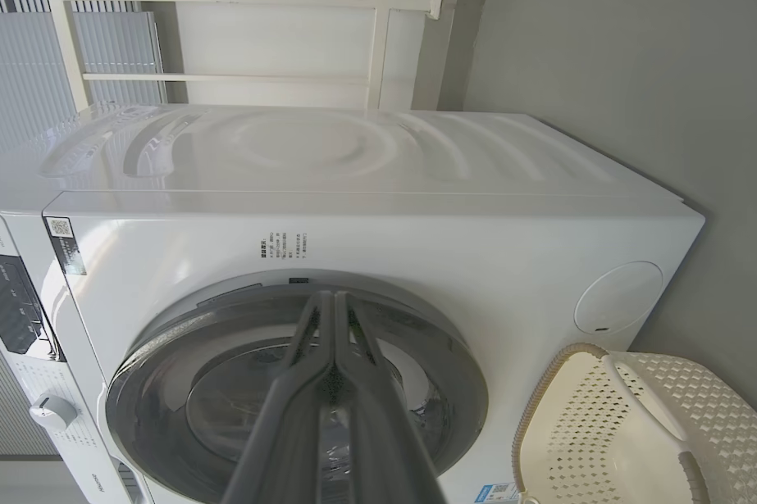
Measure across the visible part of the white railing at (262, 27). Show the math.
Physical span ≈ 79.4 cm
Edges: (55, 27), (387, 27)
Span in the image = 387 − 55 = 332 px
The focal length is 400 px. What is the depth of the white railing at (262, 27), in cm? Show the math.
Depth = focal length × physical span / span in the image = 400 × 79.4 / 332 = 95.7 cm
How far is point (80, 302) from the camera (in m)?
0.417
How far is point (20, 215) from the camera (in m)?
0.366
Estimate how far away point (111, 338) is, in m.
0.445
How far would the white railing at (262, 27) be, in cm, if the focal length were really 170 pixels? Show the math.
Depth = focal length × physical span / span in the image = 170 × 79.4 / 332 = 40.7 cm
